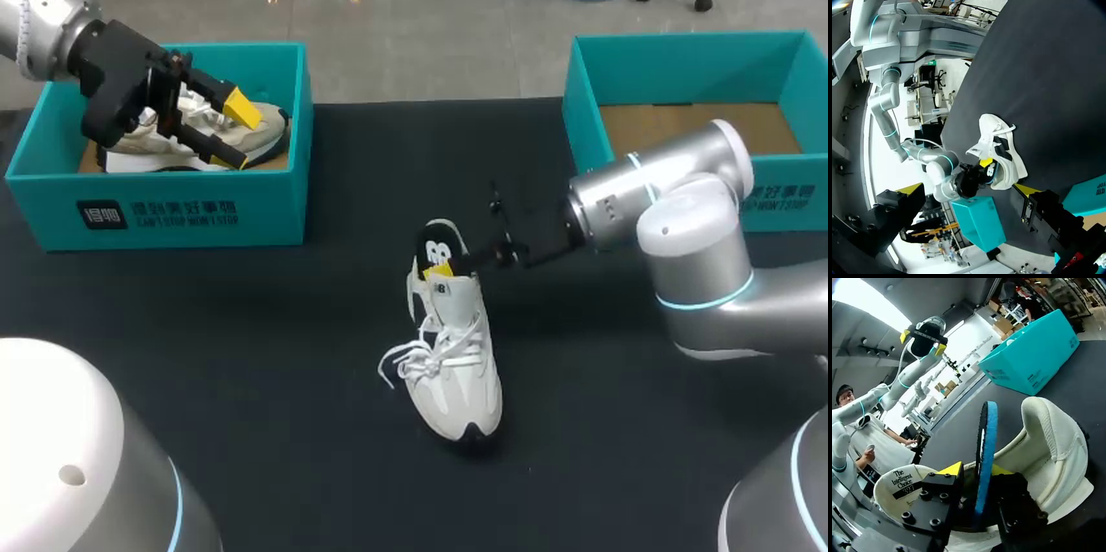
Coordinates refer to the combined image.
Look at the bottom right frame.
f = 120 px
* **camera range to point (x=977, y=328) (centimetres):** 386.5
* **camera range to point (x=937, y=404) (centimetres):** 466.8
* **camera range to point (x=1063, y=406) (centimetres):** 17.4
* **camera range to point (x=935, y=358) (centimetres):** 48.9
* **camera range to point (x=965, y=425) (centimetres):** 51.0
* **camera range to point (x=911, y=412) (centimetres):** 187.2
